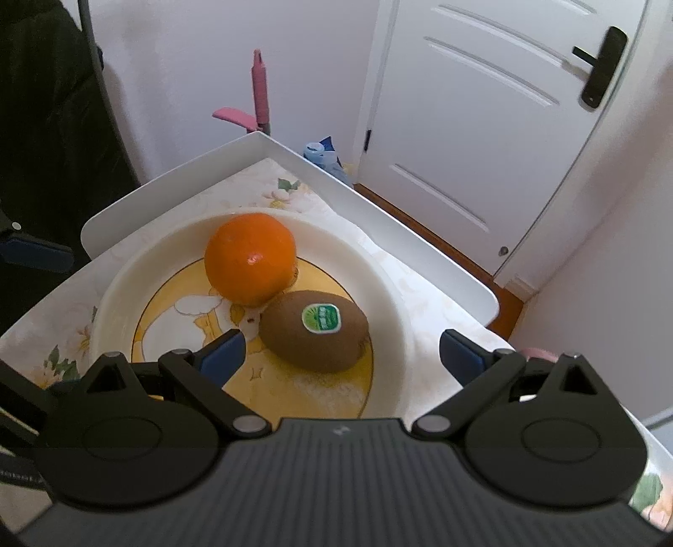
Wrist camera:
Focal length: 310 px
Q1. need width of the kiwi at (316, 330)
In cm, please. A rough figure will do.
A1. ~6 centimetres

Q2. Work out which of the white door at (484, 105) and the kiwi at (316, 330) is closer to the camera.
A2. The kiwi

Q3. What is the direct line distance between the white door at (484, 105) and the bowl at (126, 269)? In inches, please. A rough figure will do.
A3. ~41 inches

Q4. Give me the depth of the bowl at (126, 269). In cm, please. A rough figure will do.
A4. ~18 centimetres

